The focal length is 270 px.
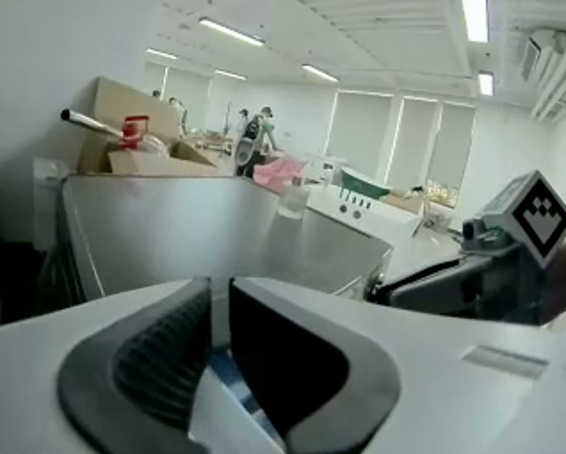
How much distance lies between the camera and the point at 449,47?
10.125ft

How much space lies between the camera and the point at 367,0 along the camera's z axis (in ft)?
7.881

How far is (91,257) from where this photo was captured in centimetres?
29.4

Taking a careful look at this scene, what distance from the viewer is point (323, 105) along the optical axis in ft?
20.247

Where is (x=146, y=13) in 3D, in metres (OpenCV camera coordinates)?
(-0.778, -1.255, 1.119)

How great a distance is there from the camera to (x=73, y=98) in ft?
3.474

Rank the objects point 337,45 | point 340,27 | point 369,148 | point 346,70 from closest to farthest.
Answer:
1. point 340,27
2. point 337,45
3. point 346,70
4. point 369,148

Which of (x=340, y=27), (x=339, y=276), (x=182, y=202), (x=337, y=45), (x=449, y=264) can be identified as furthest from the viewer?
(x=337, y=45)

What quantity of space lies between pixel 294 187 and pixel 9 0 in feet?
5.132

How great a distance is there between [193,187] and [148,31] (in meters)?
1.312

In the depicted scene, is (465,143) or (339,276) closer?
(339,276)

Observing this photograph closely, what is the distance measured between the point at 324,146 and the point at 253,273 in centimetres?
639.5

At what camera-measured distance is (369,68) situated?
4.946 m

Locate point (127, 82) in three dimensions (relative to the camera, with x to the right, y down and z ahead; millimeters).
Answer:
(-922, -838, 1262)

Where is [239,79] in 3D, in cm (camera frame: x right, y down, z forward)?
(-99.9, -369.6, 601.1)

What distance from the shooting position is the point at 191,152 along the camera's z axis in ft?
4.771

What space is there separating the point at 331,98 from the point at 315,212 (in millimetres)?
6232

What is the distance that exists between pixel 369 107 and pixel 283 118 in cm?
212.0

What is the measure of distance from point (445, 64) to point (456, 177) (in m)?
2.698

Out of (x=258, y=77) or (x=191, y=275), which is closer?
(x=191, y=275)

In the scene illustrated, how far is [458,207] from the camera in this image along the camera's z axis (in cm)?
568.0

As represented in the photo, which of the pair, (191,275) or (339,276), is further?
(339,276)

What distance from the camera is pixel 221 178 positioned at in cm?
83.5
